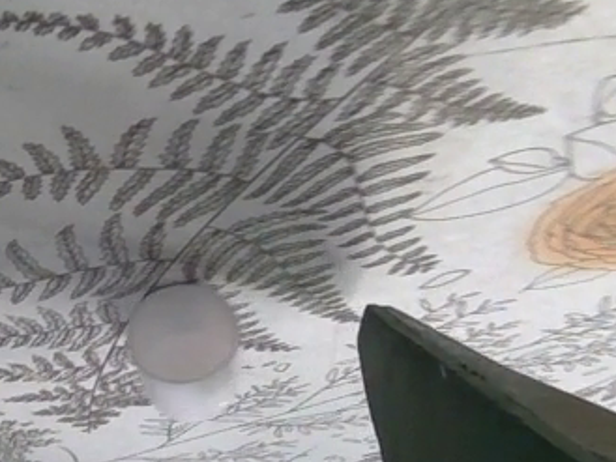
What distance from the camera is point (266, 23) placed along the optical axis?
96 mm

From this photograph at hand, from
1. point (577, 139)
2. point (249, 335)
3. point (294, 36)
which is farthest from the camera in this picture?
point (249, 335)

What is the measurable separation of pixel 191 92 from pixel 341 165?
0.030 meters

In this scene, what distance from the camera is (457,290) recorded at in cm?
17.2

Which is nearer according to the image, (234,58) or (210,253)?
(234,58)

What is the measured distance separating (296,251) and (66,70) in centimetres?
6.1

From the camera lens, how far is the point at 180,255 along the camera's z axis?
0.139 metres

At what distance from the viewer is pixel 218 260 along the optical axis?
143mm

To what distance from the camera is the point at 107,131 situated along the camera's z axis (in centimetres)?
10.7

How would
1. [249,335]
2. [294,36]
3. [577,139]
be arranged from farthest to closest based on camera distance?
[249,335] > [577,139] > [294,36]

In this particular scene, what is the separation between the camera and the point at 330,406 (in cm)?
22.2

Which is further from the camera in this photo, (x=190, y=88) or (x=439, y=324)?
(x=439, y=324)

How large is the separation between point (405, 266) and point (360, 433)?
4.05 inches

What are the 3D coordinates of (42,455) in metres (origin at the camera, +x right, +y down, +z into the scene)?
(-0.075, 0.064, 0.218)

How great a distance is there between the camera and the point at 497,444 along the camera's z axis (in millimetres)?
101

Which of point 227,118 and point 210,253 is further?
point 210,253

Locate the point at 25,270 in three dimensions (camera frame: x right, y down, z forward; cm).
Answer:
(-4.9, 0.7, 13.3)

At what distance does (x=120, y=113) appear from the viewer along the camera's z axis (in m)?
0.104

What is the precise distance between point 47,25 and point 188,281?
0.068 metres

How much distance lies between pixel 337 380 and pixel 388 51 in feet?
0.377

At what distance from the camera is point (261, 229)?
0.448 feet

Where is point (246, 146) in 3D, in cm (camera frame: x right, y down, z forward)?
(-0.9, -1.2, 11.6)

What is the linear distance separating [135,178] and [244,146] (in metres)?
0.017
